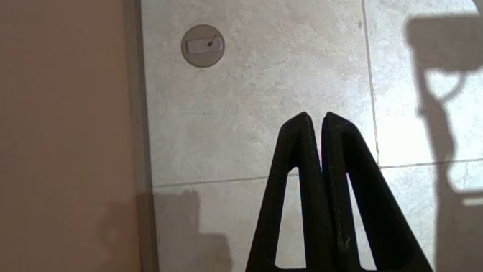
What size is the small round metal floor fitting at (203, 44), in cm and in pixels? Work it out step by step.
Actual size ≈ 5.8 cm
Edge pixels: (203, 24), (203, 67)
Apparent size = 67 - 24 = 43 px
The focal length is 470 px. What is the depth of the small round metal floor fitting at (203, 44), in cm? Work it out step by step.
Depth = focal length * actual size / apparent size = 470 * 5.8 / 43 = 63.4 cm
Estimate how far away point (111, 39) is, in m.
0.523
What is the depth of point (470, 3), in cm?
62.9
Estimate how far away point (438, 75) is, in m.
0.624
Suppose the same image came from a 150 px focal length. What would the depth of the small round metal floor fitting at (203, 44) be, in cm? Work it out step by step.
Depth = focal length * actual size / apparent size = 150 * 5.8 / 43 = 20.2 cm
